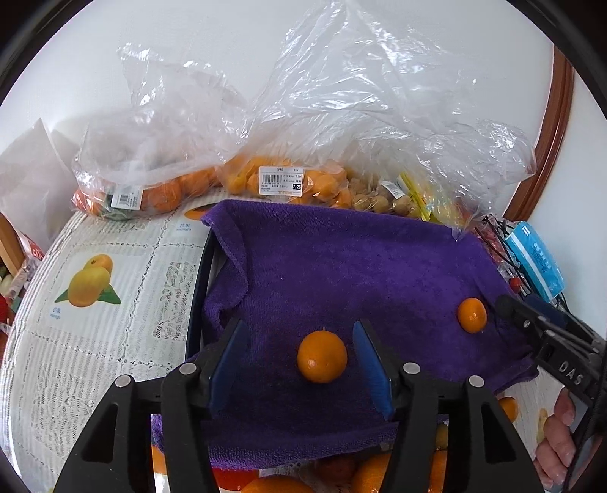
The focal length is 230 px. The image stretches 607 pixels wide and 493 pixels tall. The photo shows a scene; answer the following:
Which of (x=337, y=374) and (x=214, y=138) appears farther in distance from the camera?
(x=214, y=138)

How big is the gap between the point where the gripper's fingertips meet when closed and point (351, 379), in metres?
0.062

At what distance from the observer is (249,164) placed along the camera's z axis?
264mm

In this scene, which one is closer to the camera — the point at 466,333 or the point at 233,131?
the point at 233,131

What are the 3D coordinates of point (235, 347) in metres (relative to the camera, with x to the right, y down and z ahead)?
(-0.028, 0.036, 0.093)

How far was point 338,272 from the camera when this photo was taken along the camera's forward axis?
217 mm

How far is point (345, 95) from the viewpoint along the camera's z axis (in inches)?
4.51

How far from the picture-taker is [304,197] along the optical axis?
27.7cm

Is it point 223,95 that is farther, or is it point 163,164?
point 163,164

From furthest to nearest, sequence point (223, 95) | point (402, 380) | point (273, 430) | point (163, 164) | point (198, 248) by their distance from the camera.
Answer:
point (198, 248)
point (163, 164)
point (223, 95)
point (273, 430)
point (402, 380)

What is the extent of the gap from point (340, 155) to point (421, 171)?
0.334 feet

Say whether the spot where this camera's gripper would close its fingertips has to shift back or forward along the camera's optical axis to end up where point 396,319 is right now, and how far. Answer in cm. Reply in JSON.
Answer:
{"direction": "forward", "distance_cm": 5.9}

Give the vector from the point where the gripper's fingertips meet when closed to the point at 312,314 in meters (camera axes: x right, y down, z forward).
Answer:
(0.010, 0.005, 0.050)

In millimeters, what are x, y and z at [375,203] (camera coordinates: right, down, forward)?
(101, -79, 290)

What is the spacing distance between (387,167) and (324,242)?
144 millimetres

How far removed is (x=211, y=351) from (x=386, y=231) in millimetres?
228

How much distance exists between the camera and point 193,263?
0.197m

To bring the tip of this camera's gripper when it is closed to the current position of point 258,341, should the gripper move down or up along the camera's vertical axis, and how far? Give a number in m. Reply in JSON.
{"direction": "down", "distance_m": 0.020}

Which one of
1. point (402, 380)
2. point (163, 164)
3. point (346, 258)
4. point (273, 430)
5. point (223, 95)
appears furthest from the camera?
point (346, 258)

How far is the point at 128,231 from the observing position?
0.209m

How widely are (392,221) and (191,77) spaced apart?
0.814ft

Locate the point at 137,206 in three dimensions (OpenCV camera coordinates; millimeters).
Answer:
(-173, -60, 199)

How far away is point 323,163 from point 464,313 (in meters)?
0.225

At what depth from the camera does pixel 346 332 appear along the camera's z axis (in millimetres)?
173

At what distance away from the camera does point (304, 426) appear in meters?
0.119

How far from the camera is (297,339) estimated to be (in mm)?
163

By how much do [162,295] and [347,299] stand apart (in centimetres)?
15.7
